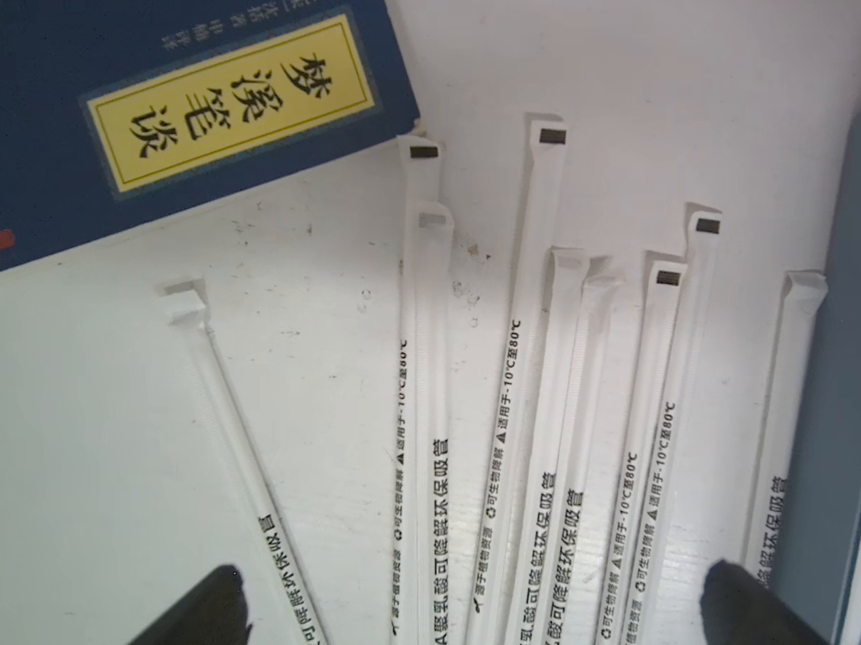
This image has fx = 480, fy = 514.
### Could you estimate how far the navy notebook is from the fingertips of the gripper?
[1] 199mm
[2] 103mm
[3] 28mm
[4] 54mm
1

